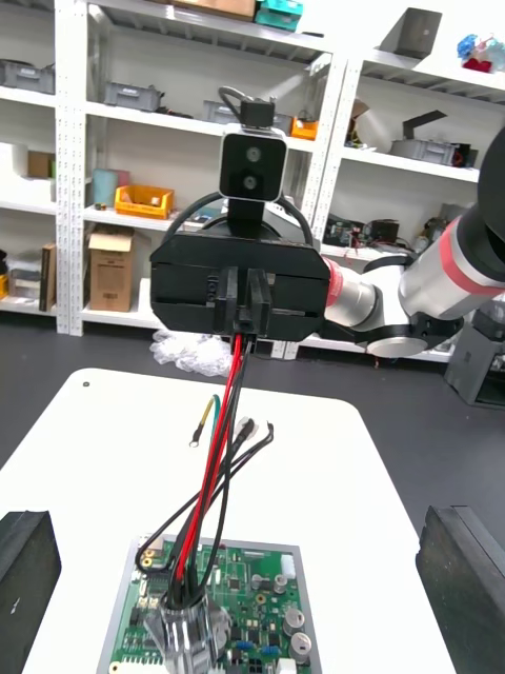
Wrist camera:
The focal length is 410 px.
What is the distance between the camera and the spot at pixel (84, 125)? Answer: Around 232.4 cm.
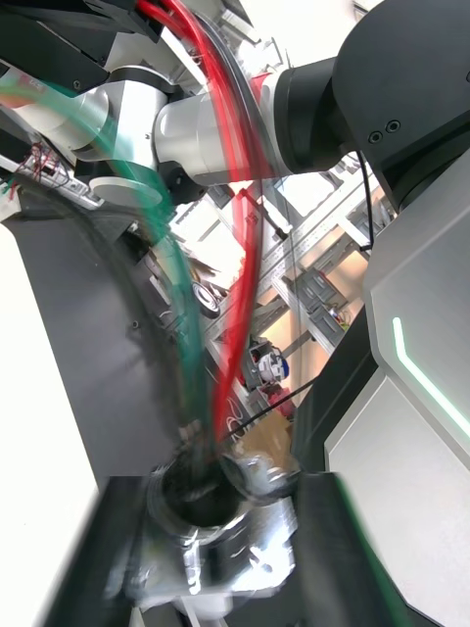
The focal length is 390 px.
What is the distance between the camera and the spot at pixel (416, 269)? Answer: Around 19.5 cm.
